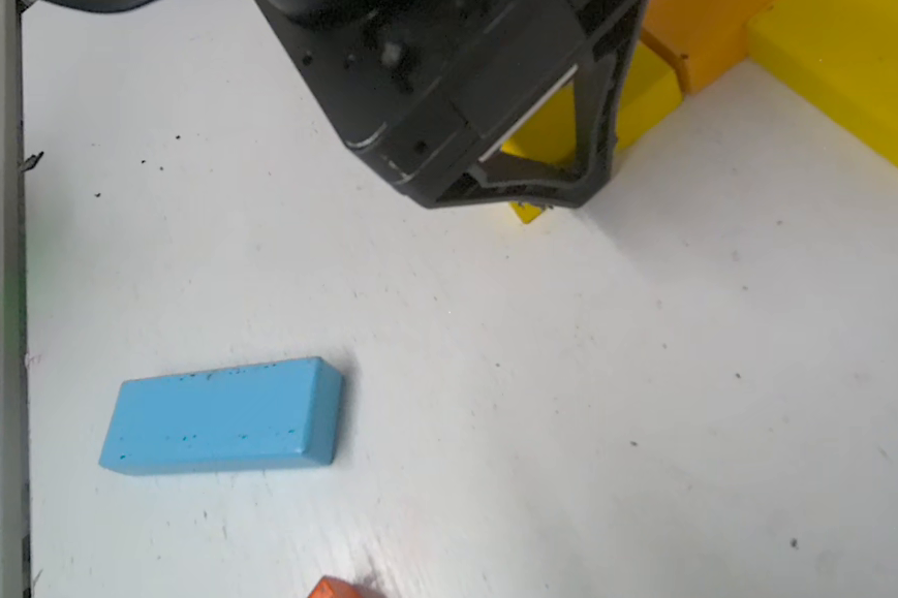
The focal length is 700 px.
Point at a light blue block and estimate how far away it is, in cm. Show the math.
Position in the image: (260, 414)
Opposite edges: (218, 369), (224, 469)
Size in pixels = sqrt((224 - 218)^2 + (469 - 369)^2) = 100 px
Physical size: about 3.0 cm
Depth = focal length * physical size / size in pixels = 700 * 3.0 / 100 = 21.0 cm
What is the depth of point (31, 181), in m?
0.38
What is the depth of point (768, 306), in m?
0.17
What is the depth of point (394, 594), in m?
0.18
